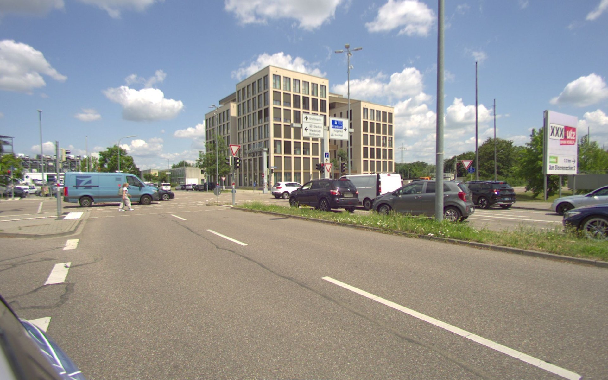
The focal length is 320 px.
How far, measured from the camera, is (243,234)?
9.24 m

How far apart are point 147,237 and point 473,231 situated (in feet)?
27.7

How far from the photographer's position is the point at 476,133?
2702 centimetres

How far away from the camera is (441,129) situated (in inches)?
314

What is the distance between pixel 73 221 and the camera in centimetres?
1358

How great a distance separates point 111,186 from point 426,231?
2154 centimetres

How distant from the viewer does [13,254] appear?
7121mm

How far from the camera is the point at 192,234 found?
9610 mm

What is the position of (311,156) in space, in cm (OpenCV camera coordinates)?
(295, -766, 7622)

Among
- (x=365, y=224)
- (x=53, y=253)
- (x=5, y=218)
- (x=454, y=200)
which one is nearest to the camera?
(x=53, y=253)

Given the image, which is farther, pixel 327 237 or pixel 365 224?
pixel 365 224

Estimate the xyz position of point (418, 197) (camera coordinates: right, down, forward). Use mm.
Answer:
(4269, 307, 11354)

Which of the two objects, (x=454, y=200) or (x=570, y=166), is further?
(x=570, y=166)

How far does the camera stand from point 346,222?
9.94m

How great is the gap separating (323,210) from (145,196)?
15.0 metres

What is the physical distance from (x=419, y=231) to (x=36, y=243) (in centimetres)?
975

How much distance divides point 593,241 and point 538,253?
92.6 inches

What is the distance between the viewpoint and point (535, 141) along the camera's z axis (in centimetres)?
3394

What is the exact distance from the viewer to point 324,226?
10.4 meters

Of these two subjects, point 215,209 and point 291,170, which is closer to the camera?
point 215,209

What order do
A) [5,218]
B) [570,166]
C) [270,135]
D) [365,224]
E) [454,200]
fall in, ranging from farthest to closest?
1. [270,135]
2. [570,166]
3. [5,218]
4. [454,200]
5. [365,224]

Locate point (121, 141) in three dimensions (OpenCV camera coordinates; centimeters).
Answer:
(-2893, -750, 5137)

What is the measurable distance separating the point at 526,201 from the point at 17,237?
2811 cm
